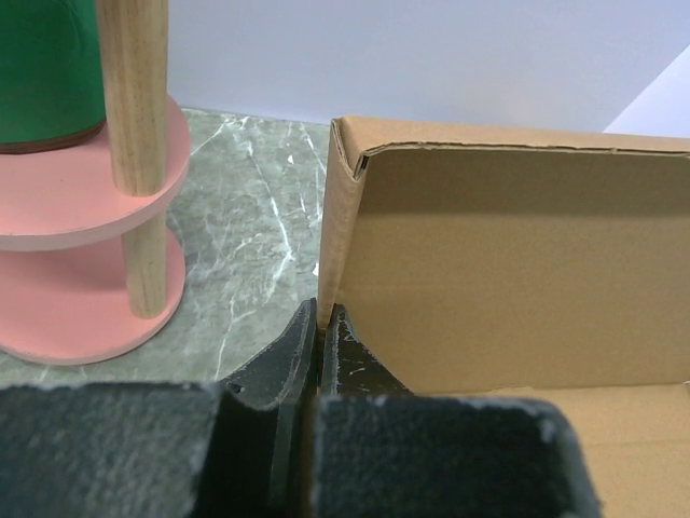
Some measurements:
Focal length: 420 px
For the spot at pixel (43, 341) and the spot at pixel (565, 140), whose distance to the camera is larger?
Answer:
Measured from the camera, the farther of the spot at pixel (43, 341) and the spot at pixel (565, 140) is the spot at pixel (43, 341).
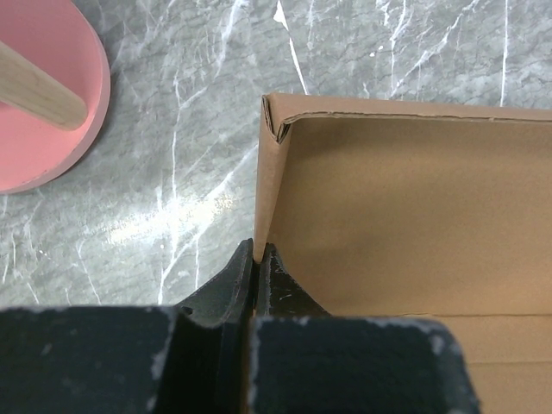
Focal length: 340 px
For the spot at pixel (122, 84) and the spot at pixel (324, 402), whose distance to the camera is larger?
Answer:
Measured from the camera, the farther of the spot at pixel (122, 84) and the spot at pixel (324, 402) is the spot at pixel (122, 84).
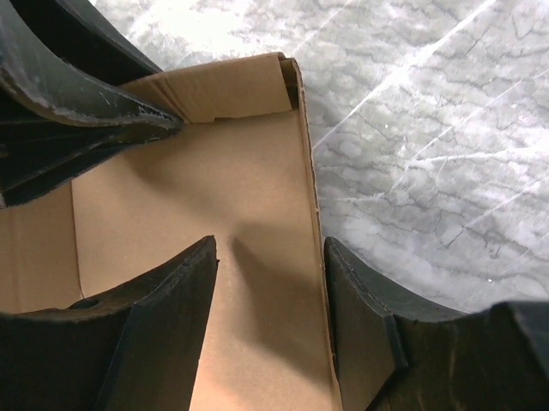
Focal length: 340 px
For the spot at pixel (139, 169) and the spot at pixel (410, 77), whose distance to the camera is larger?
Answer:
Measured from the camera, the farther of the spot at pixel (139, 169) and the spot at pixel (410, 77) is the spot at pixel (139, 169).
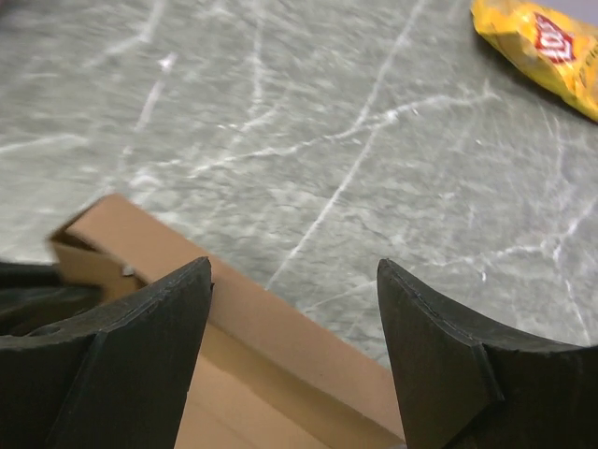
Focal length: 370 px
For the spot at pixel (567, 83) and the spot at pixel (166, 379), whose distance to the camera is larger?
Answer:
Measured from the camera, the farther of the spot at pixel (567, 83) and the spot at pixel (166, 379) is the spot at pixel (567, 83).
